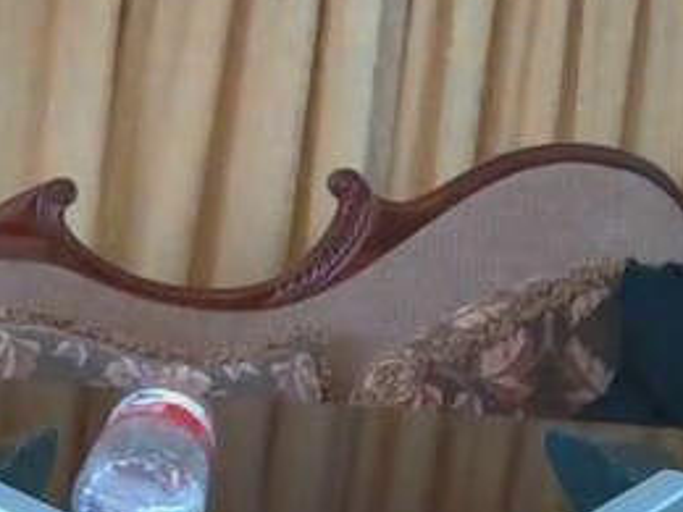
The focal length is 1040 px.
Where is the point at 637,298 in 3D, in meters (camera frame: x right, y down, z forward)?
(0.473, 0.066, 1.722)

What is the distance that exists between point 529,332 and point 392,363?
254 mm

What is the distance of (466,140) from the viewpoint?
266.2cm

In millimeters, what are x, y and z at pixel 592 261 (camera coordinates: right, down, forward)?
(455, 7, 1942)

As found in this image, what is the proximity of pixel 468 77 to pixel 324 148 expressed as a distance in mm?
419

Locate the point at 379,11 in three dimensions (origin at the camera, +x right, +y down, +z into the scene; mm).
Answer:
(91, -597, 2518)

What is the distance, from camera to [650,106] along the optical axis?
9.128ft

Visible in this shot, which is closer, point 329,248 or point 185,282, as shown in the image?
point 329,248

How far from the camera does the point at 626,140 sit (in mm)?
2734

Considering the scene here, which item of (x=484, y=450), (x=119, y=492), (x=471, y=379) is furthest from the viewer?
(x=471, y=379)

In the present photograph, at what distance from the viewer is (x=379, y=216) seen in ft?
6.873

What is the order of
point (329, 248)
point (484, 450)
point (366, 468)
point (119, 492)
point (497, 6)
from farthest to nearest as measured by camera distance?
1. point (497, 6)
2. point (329, 248)
3. point (484, 450)
4. point (366, 468)
5. point (119, 492)

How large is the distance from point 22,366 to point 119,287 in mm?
338

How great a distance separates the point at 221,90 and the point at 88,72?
1.069 feet

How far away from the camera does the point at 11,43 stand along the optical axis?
236.8 cm

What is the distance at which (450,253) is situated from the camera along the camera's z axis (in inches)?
81.81

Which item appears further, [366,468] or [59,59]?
[59,59]

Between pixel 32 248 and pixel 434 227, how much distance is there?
79.0 cm

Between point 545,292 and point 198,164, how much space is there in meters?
0.960

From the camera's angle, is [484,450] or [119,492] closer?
[119,492]

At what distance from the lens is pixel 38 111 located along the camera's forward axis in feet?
7.899

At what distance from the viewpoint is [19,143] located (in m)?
2.410

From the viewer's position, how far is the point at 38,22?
237.6cm
